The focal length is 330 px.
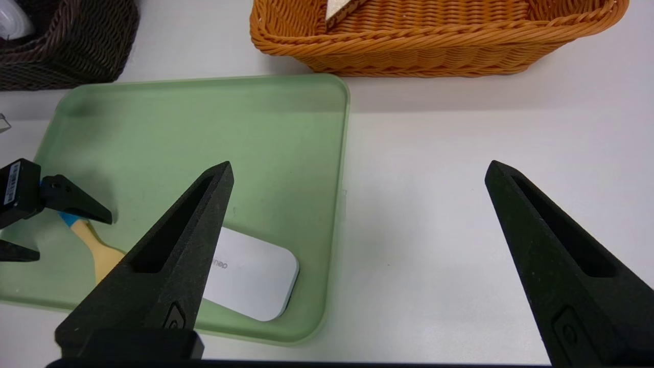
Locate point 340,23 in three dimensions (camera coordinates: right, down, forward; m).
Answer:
(0.012, -0.186, 0.378)

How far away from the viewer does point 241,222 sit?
0.327 metres

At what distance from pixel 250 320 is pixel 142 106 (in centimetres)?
29.9

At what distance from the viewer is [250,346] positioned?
0.285 metres

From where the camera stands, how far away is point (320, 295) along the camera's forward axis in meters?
0.287

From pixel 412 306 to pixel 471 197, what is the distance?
0.110m

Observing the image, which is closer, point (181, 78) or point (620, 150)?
point (620, 150)

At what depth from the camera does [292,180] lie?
0.333 metres

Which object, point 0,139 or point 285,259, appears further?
point 0,139

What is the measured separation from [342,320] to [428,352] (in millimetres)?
72

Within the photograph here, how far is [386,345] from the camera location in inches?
10.45

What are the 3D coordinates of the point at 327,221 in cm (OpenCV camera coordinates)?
(-0.2, 3.3, 31.1)

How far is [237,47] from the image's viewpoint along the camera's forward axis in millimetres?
418

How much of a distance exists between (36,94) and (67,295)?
30.6 cm

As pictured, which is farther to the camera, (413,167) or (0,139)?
(0,139)

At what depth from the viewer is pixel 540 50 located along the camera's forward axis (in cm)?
27.4

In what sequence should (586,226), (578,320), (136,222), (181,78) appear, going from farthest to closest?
(181,78)
(136,222)
(586,226)
(578,320)

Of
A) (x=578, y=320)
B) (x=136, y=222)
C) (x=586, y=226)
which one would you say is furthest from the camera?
(x=136, y=222)

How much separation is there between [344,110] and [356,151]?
0.049 m

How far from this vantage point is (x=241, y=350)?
0.286m

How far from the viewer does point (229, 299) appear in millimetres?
272

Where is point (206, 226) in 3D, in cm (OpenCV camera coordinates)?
(-3.5, 1.1, 9.3)

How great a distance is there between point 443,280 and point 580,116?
0.653 feet
